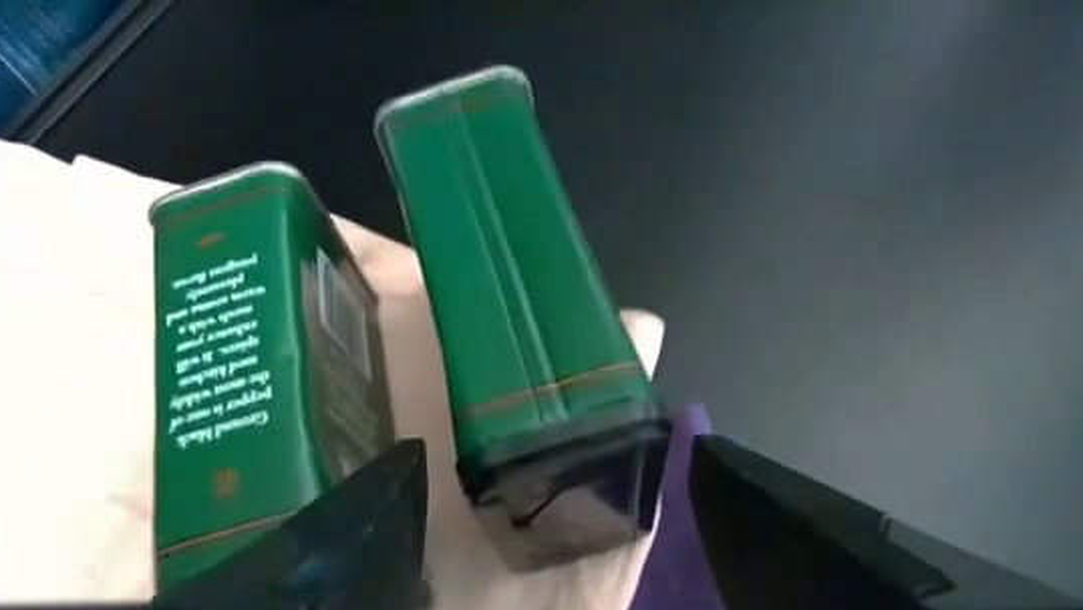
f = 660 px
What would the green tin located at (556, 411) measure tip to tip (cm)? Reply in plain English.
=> Roughly 9.4 cm at its longest.
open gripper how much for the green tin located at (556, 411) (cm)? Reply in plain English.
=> Something like 2.6 cm.
